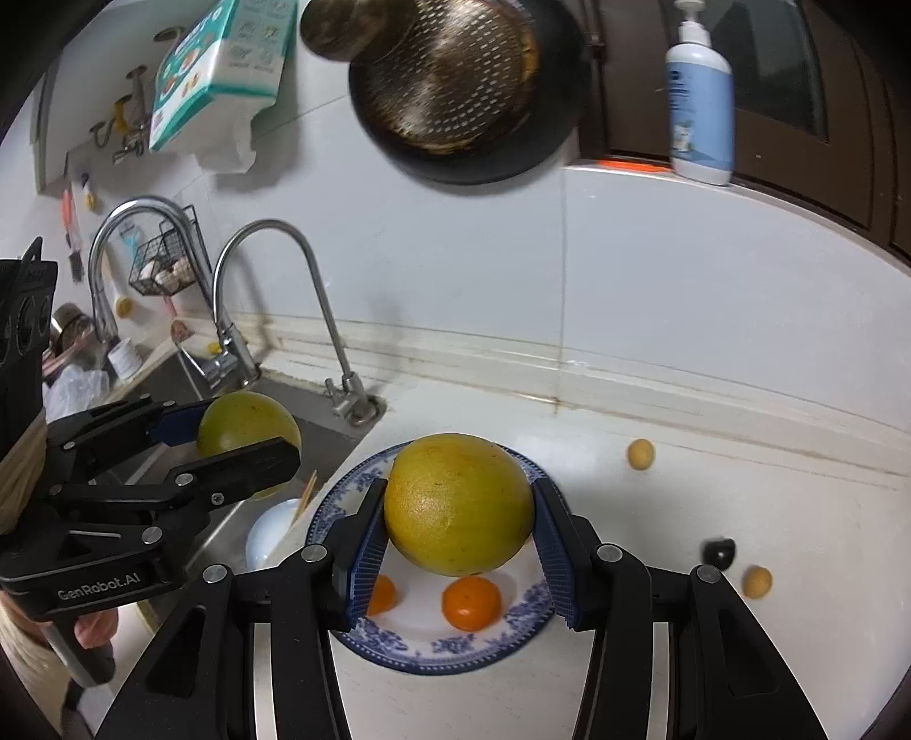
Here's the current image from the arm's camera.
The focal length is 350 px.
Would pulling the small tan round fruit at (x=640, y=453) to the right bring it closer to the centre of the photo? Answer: No.
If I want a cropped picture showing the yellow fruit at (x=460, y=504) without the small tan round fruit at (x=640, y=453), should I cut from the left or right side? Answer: Right.
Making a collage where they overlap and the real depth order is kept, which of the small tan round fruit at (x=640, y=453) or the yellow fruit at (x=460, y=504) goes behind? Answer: The small tan round fruit.
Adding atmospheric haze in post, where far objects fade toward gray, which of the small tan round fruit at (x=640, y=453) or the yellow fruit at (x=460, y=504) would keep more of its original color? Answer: The yellow fruit.
